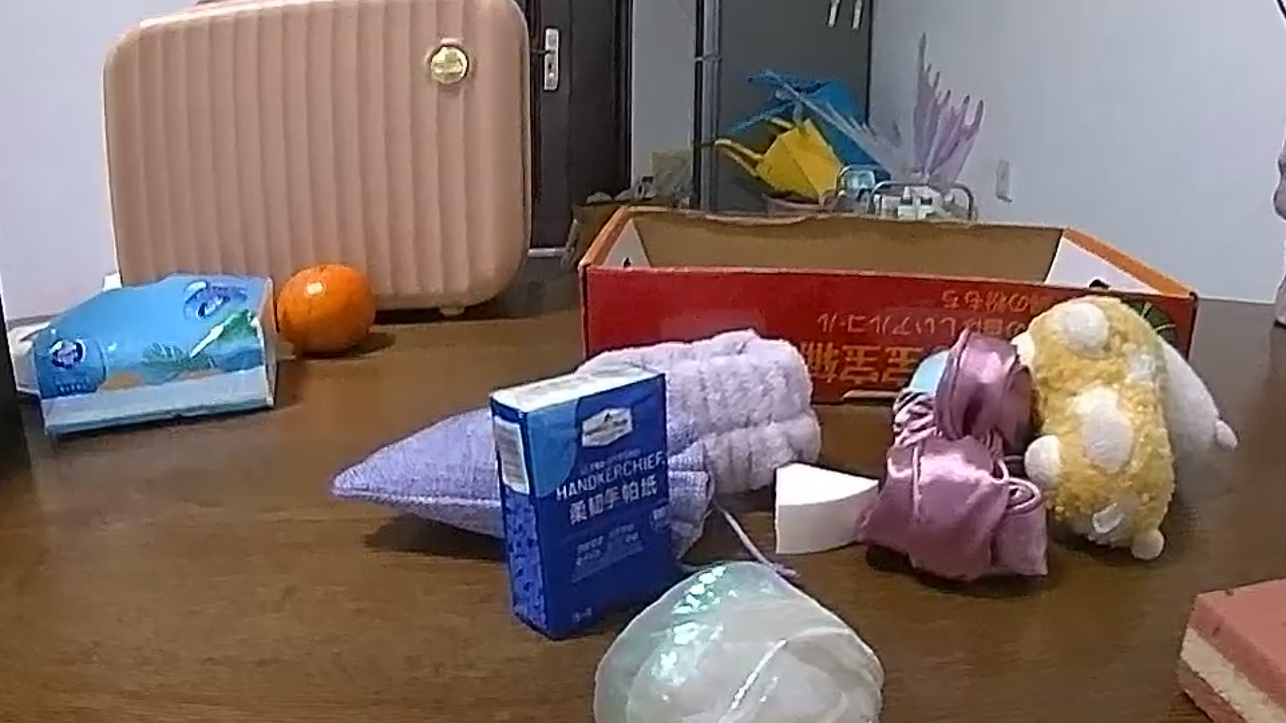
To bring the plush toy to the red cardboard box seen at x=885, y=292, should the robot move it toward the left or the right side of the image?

Left

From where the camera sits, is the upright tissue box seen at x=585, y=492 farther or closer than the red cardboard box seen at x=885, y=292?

Closer

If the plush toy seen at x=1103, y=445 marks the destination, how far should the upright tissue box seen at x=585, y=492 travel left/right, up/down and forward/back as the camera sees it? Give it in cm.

Right by 17.7 cm, up by 1.8 cm and forward by 4.2 cm

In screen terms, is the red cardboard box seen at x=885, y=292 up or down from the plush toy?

Up

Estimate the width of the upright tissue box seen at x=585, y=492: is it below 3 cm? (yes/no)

No

